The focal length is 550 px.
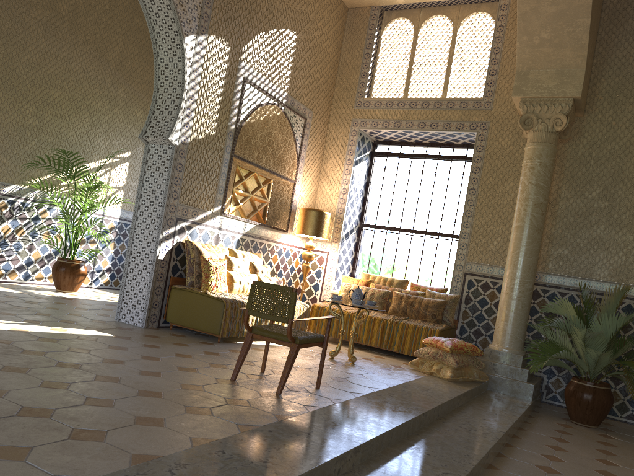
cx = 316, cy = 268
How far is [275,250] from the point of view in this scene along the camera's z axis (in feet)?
40.4

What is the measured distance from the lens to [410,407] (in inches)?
262

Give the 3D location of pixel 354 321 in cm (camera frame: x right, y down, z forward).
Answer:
(65, 91, 947)

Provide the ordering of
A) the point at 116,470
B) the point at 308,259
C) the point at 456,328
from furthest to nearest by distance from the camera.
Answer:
the point at 308,259, the point at 456,328, the point at 116,470

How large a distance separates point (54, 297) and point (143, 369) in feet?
20.0

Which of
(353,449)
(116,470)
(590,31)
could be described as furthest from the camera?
(590,31)

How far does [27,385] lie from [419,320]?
7853mm

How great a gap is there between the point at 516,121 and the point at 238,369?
831 centimetres

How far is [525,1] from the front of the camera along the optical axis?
964cm

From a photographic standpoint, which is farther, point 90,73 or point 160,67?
point 90,73

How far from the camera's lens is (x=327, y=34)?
12.9 metres

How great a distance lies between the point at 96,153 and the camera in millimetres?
13812

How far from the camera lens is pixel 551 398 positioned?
10721 millimetres

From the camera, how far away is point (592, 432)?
8758 millimetres

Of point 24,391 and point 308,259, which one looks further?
point 308,259

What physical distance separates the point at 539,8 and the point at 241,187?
6.44 meters

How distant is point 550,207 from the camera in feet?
36.2

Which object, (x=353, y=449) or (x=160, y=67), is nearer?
(x=353, y=449)

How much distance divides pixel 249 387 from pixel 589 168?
8284 millimetres

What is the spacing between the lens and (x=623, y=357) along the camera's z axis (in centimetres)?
941

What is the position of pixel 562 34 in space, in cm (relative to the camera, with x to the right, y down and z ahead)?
(437, -416, 975)

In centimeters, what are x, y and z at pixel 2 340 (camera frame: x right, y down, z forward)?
(-372, 85, 648)

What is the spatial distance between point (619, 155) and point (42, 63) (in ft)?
40.3
